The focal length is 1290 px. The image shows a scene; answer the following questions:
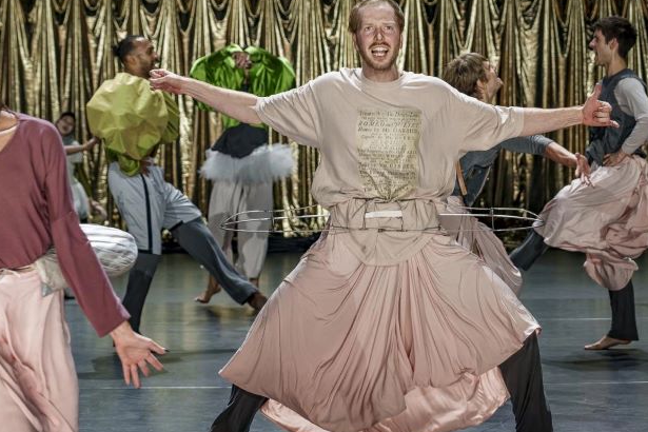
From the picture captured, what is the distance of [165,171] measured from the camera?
11214 mm

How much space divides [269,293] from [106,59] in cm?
417

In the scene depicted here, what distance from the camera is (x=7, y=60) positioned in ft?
36.7

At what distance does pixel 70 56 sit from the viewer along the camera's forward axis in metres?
11.2

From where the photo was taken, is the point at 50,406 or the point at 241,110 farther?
the point at 241,110

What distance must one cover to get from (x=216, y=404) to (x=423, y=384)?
4.29 ft

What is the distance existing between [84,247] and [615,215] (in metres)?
3.64

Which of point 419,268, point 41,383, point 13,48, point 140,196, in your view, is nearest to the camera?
point 41,383

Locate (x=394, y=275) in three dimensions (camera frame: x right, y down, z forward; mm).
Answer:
(187, 158, 3428)

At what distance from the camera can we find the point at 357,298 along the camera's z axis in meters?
3.42

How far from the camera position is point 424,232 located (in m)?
3.47

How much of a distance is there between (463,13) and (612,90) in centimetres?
580

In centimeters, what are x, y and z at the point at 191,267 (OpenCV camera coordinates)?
(-103, 40, 1003)

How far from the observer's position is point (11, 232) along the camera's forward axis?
8.04 ft

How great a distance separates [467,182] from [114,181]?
5.65 ft

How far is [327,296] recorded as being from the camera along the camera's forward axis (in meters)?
3.43

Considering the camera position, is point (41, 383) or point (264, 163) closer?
point (41, 383)

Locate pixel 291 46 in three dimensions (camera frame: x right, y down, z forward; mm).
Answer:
(-285, -1472, 11261)

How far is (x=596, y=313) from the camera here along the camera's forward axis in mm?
6980

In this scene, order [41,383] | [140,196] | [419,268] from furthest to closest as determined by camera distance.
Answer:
1. [140,196]
2. [419,268]
3. [41,383]

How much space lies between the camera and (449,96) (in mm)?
3470

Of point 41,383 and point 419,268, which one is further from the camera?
point 419,268

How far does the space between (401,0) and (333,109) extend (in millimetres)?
7909
